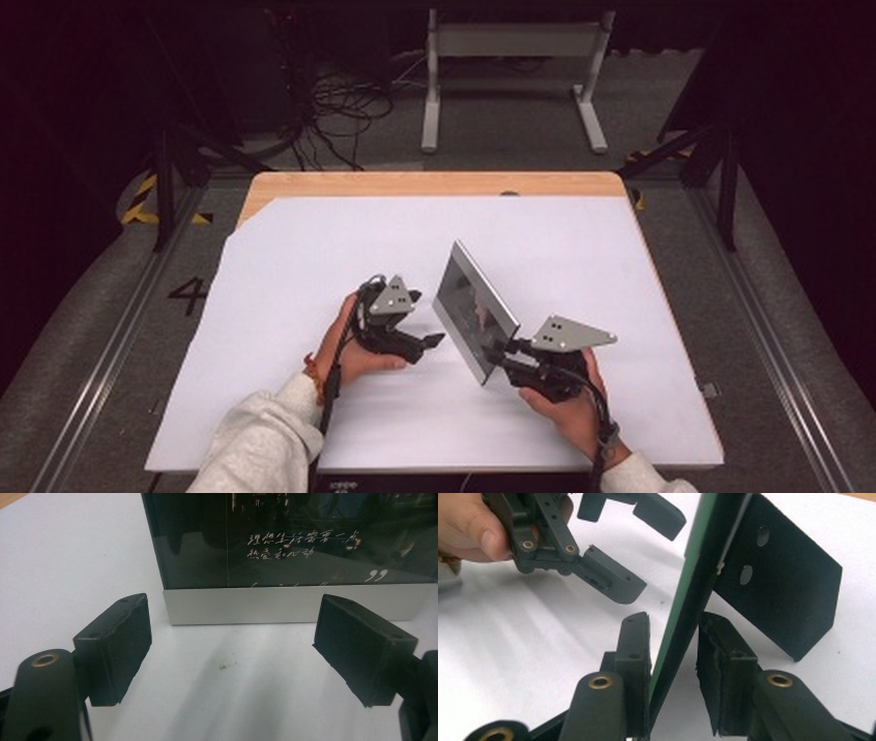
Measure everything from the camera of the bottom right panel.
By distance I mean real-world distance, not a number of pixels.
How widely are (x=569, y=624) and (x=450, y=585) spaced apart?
14.4 centimetres

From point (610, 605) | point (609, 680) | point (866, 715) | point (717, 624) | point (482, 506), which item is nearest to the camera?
point (609, 680)

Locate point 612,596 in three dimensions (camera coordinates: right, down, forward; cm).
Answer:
(-3.1, -1.4, 19.2)

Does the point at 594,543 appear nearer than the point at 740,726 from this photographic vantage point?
No

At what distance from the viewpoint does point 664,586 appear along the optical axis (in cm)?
24.9

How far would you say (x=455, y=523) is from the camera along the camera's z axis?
0.190 meters

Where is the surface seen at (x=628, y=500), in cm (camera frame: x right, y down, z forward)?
(-2.2, -9.2, 22.2)

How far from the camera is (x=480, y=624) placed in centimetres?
22.8

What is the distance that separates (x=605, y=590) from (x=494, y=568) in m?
0.169

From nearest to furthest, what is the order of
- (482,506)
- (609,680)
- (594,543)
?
(609,680) → (482,506) → (594,543)

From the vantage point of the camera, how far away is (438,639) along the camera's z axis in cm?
21.8

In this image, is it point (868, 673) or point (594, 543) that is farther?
point (594, 543)

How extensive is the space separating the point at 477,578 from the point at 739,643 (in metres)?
0.283

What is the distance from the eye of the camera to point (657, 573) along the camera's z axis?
0.264m

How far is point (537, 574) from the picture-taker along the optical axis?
0.274 m

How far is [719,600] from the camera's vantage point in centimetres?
22.8

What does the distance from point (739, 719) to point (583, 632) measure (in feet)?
0.527

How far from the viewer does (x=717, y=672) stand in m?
0.077

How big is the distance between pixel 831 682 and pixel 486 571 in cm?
31.1

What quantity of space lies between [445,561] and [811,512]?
0.382 meters

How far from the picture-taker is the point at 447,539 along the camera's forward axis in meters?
0.209

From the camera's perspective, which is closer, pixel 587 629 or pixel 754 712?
pixel 754 712

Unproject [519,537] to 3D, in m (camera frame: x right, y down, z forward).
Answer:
(-0.082, -0.047, 0.165)
